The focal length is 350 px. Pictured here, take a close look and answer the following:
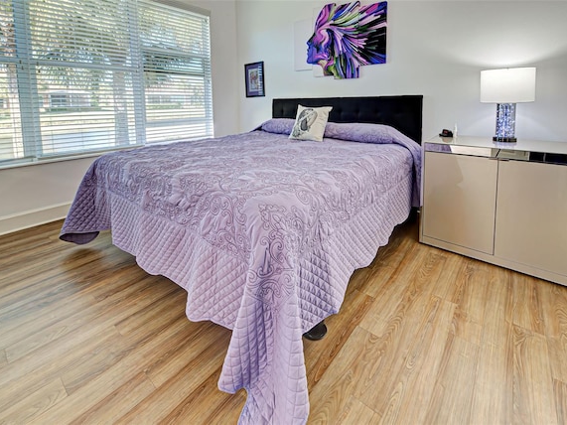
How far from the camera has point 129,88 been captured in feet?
12.0

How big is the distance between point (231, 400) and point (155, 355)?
0.43m

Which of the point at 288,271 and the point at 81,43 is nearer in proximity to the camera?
the point at 288,271

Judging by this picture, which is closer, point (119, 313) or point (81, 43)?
point (119, 313)

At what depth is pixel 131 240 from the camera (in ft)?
6.91

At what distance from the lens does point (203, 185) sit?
1.59 m

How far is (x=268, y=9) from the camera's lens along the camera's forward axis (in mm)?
4009

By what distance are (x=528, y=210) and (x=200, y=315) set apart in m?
1.88

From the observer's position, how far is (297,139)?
9.90 ft

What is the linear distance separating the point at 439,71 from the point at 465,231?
4.51 ft

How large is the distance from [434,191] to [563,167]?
73 centimetres

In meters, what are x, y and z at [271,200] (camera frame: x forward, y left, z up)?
(1.32, 0.04, 0.05)

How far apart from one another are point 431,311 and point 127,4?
12.7 feet

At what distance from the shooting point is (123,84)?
360 centimetres

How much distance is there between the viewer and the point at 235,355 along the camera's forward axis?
3.81ft

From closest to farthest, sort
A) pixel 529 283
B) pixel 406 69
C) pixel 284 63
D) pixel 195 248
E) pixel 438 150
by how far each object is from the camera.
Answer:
pixel 195 248 < pixel 529 283 < pixel 438 150 < pixel 406 69 < pixel 284 63

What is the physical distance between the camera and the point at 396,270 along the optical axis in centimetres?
216

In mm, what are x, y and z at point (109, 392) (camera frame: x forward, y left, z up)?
(1301, 635, -660)

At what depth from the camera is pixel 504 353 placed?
141 cm

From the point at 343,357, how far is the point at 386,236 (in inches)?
38.1

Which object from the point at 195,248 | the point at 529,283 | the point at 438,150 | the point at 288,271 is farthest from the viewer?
the point at 438,150

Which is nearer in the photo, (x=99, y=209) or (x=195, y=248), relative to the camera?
(x=195, y=248)

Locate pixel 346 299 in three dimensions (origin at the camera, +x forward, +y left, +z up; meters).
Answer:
(1.86, -0.34, -0.47)
